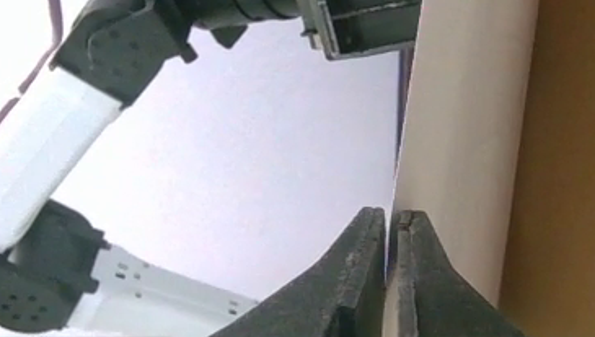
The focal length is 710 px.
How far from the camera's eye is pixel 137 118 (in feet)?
3.119

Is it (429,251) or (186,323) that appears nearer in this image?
(429,251)

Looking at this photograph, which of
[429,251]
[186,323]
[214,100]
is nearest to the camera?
[429,251]

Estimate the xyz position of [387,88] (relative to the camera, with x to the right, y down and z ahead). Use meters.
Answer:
(0.119, -0.104, 0.914)

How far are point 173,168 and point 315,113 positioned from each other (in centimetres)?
19.9

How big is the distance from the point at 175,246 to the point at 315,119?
0.853 feet

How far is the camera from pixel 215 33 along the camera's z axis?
0.483 metres

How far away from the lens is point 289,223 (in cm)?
98.6

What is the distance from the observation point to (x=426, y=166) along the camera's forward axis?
0.521 ft

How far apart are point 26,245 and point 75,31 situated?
208mm

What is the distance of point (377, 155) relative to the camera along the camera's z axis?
94.5 cm

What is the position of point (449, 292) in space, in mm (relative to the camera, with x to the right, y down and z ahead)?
(21, 17, 95)

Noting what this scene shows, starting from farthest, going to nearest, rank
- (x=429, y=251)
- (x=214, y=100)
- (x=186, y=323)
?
(x=214, y=100) → (x=186, y=323) → (x=429, y=251)

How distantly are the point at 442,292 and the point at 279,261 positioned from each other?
0.918 metres

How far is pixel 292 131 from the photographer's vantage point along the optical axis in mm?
942

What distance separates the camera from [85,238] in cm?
64.1

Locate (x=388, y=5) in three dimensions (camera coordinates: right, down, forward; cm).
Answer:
(4.9, -8.7, 37.3)

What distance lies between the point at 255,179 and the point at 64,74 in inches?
19.37

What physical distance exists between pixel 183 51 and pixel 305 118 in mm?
466

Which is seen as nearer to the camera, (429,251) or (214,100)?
(429,251)

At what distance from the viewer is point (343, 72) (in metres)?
0.912

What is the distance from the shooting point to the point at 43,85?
500 millimetres

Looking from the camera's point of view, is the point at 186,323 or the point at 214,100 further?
the point at 214,100
